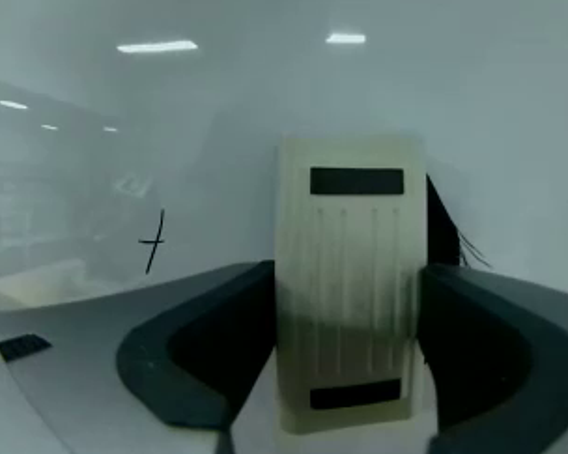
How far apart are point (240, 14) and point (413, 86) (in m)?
0.108

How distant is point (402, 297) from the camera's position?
4.12 inches

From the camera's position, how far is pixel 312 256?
0.340 feet

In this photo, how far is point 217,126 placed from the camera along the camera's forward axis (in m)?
0.146

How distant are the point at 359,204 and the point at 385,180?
0.013 m

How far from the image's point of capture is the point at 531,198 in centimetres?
10.3

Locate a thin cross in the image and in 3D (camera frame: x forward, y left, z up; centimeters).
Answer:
[156, 241], at (17.0, 7.5, -1.1)

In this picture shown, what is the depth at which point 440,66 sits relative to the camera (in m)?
0.104

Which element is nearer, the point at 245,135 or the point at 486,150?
the point at 486,150

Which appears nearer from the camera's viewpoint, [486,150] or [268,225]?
[486,150]

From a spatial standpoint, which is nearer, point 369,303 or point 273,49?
point 369,303

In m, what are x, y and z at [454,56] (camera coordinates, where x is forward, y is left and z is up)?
(0.101, -0.081, 0.078)

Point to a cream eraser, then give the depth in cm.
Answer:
(348,275), 10.5 cm

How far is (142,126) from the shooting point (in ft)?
0.533

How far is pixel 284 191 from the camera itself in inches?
3.91

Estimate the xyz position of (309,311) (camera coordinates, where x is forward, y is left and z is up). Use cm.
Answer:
(10.8, -0.9, -3.1)

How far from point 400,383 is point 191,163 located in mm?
143

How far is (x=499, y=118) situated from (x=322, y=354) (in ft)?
0.418

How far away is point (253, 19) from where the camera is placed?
0.130 metres
